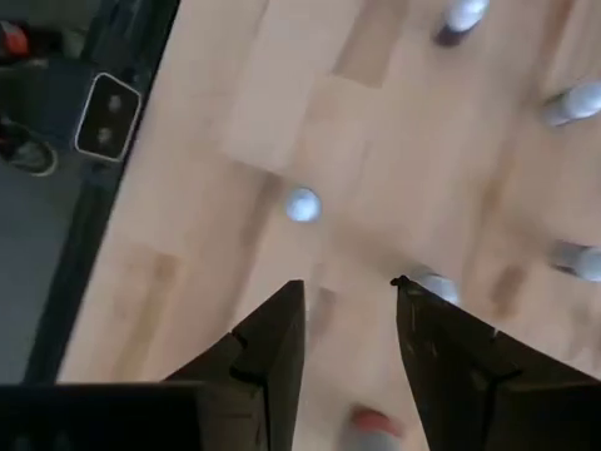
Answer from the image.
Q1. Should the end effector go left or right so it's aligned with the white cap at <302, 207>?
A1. left

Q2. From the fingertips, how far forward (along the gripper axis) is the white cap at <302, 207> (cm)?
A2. 11.3

